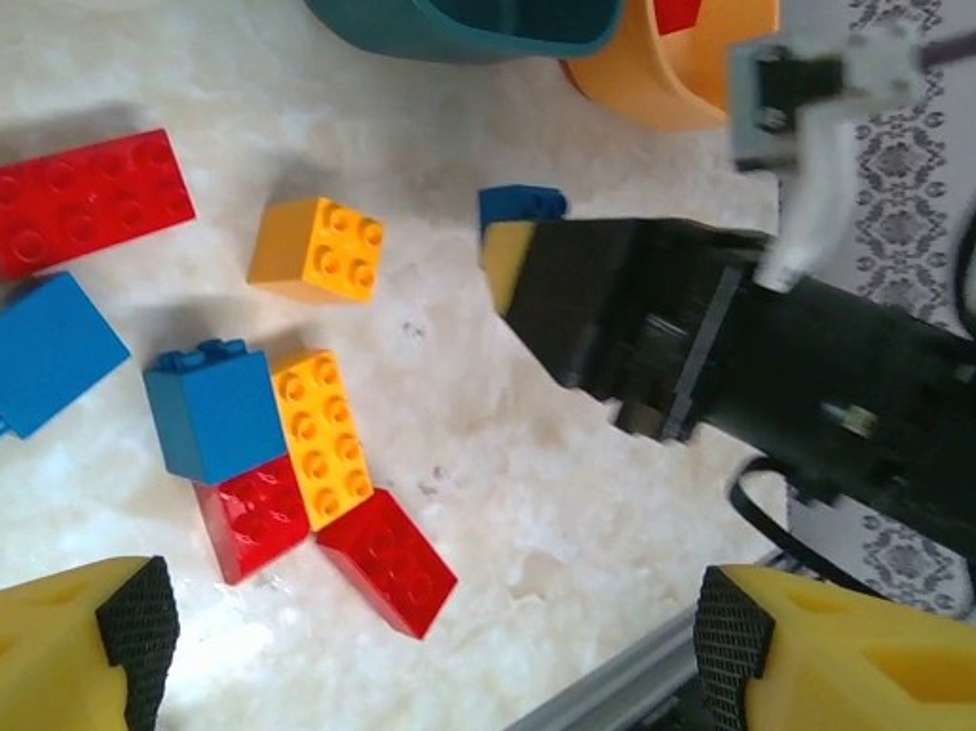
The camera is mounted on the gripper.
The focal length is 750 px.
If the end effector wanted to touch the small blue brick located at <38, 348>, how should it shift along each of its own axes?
left: 11.1 cm, down: 2.5 cm, forward: 11.4 cm
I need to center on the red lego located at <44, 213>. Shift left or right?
left
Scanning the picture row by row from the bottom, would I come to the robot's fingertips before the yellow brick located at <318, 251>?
yes
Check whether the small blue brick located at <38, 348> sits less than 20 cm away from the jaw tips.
yes
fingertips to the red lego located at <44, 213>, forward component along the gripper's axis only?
roughly 14.2 cm
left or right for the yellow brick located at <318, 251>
left
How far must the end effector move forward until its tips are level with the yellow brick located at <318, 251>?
roughly 18.0 cm
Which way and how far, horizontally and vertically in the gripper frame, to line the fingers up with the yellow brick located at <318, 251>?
left: 4.2 cm, down: 2.1 cm
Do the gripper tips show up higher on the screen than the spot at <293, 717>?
yes
